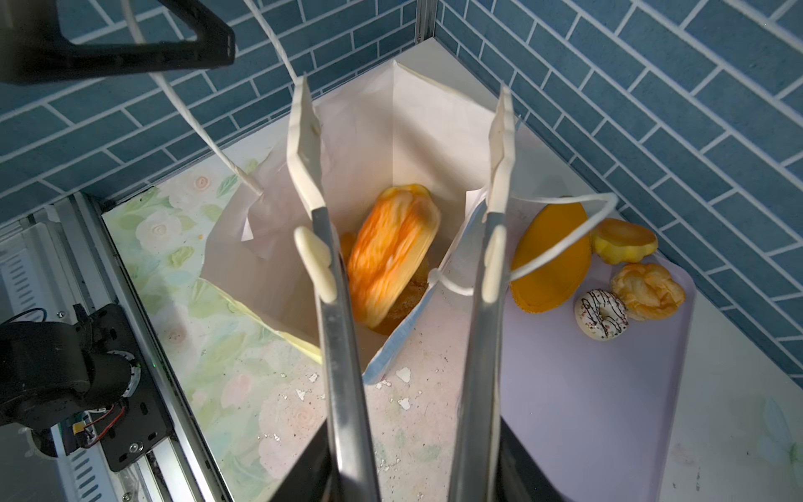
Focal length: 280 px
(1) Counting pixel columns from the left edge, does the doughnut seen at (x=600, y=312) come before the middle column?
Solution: no
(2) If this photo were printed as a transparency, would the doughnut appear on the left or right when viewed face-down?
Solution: left
